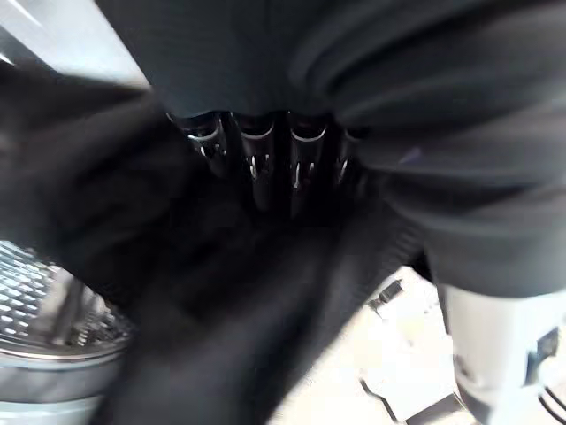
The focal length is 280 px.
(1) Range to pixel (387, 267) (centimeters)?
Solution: 9.2
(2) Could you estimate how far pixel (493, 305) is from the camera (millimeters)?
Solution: 82
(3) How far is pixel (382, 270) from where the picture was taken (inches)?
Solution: 3.7
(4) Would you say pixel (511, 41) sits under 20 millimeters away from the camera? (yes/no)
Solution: No.
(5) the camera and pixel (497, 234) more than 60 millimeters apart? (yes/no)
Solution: Yes.
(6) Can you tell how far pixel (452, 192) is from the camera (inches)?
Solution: 3.1
